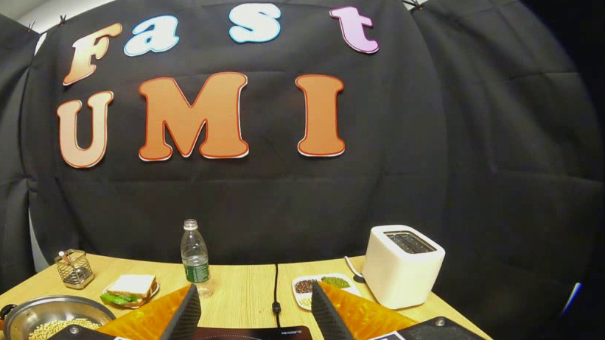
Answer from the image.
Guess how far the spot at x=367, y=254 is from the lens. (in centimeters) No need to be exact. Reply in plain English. It's about 58 cm away.
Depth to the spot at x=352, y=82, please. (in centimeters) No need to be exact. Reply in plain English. Close to 77 cm.
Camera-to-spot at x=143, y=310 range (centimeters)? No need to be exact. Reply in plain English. About 8 cm from the camera.
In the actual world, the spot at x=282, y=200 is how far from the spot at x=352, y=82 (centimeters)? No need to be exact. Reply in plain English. I'd say 52 cm.
